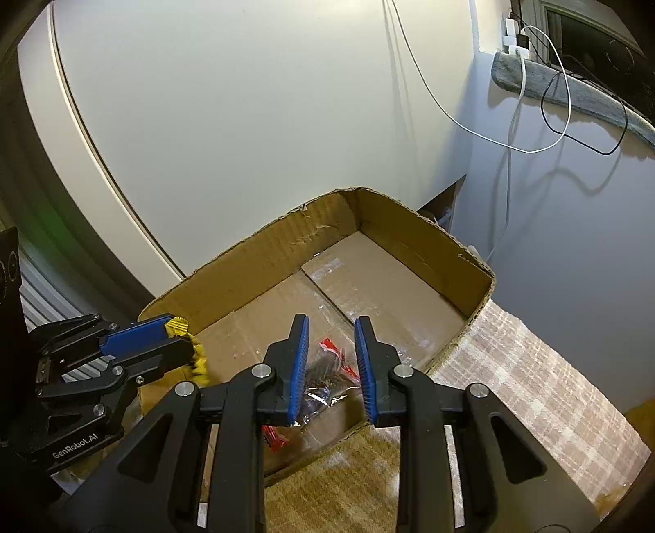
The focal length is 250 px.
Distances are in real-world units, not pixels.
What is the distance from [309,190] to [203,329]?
0.653 feet

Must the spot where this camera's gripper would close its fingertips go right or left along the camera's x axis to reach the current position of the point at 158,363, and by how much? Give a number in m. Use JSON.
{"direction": "left", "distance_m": 0.091}

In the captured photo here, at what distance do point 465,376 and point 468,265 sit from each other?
0.282ft

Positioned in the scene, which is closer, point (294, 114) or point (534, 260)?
point (294, 114)

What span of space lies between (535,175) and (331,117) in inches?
17.88

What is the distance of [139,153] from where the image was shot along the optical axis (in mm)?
156

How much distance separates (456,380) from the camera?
159mm

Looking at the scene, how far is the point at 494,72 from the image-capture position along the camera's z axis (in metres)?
0.306

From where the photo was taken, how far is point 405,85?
285 mm

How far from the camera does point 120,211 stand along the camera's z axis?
0.165 metres

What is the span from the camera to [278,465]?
135 millimetres

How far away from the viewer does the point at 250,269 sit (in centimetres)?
22.5

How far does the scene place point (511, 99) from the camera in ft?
1.066

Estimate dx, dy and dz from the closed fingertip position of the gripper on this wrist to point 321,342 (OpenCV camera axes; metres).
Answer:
(-0.008, 0.031, 0.069)

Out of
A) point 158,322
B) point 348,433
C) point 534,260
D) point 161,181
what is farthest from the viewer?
point 534,260

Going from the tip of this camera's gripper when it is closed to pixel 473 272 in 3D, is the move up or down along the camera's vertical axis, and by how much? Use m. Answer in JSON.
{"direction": "up", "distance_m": 0.027}

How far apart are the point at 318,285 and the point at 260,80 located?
205mm

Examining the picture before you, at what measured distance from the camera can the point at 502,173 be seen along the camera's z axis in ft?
1.492

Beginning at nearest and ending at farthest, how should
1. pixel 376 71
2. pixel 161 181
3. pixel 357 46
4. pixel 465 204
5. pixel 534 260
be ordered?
pixel 161 181, pixel 357 46, pixel 376 71, pixel 534 260, pixel 465 204

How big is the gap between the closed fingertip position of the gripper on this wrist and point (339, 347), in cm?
7.2

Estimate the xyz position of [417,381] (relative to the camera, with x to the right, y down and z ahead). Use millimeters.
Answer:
(28, 39, 71)

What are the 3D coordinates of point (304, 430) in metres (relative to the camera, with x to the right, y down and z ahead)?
(-0.018, 0.124, 0.152)

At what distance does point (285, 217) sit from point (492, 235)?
1.950 ft

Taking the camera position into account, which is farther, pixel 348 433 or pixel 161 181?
pixel 161 181

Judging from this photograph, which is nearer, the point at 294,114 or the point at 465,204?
the point at 294,114

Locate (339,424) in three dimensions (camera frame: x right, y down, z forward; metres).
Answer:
(0.007, 0.118, 0.153)

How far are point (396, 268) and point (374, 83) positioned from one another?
231 millimetres
